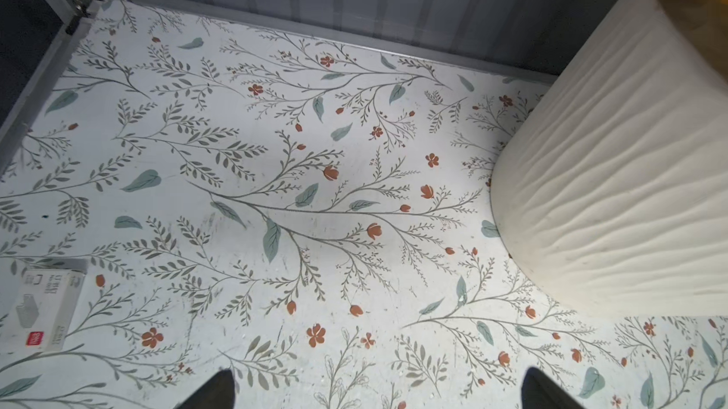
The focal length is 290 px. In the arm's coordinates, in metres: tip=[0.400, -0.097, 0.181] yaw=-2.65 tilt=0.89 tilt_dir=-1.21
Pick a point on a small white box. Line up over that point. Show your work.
Small white box: at (48, 307)
Going straight down, the gripper lands at: (343, 370)
Gap right in the picture ≈ -0.219 m
Gap up in the picture ≈ 0.044 m
Picture right, in the arm's axes = (cos(yaw), sin(yaw)) = (cos(-2.65), sin(-2.65)) = (-0.882, -0.472)
Picture up, in the arm's axes = (-sin(yaw), cos(yaw)) = (0.472, -0.882)
Move = gap right * picture right + gap up * picture up = -0.219 * (-0.882, -0.472) + 0.044 * (0.472, -0.882) = (0.214, 0.065) m
Goal = tip + move = (0.400, -0.097) + (0.214, 0.065) = (0.614, -0.032) m
Length of the move = sqrt(0.214^2 + 0.065^2) = 0.224 m
Lined up to begin with (within 0.02 m)? 0.224 >= 0.02, so no
